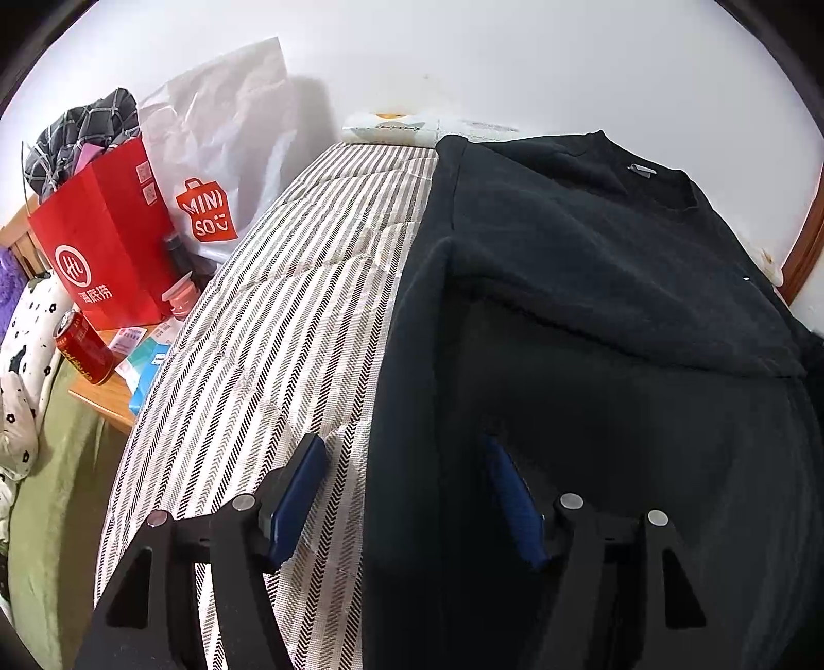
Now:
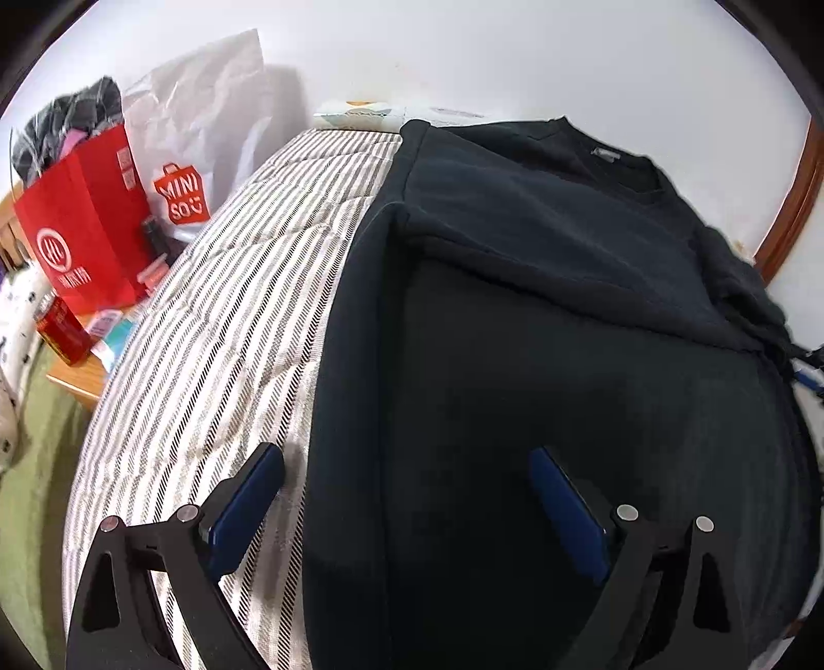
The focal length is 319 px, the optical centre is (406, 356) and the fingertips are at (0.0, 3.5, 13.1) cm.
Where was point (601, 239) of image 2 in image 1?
[643, 267]
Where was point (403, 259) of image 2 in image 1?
[457, 300]
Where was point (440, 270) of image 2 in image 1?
[494, 311]
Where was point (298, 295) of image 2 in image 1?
[344, 337]
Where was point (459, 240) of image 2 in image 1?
[515, 282]
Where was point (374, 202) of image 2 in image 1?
[420, 231]
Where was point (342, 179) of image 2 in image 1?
[380, 201]
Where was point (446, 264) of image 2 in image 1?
[500, 305]
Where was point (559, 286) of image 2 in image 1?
[606, 328]
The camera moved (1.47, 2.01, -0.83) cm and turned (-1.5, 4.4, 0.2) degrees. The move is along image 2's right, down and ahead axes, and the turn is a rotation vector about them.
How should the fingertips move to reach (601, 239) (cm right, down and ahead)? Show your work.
Same point in image 1: (643, 267)
Lens distortion: too large to triangulate
Depth by eye: about 20.4 cm
Right of the camera: about 15.3 cm
Down from the camera: about -9.2 cm
From the fingertips = (right, down, depth) - fingertips = (15.3, -9.2, 20.4) - (0.0, 3.5, 13.1) = (15.3, -12.7, 7.3) cm
If I closed now, would that point be between the fingertips? no
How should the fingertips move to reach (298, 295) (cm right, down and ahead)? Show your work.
Same point in image 1: (344, 337)
Lens distortion: too large to triangulate
Depth by eye: about 16.0 cm
Right of the camera: about -5.7 cm
Down from the camera: about -3.3 cm
From the fingertips = (right, down, depth) - fingertips = (-5.7, -3.3, 16.0) - (0.0, 3.5, 13.1) = (-5.7, -6.8, 2.9) cm
If I closed now, would that point be between the fingertips? no
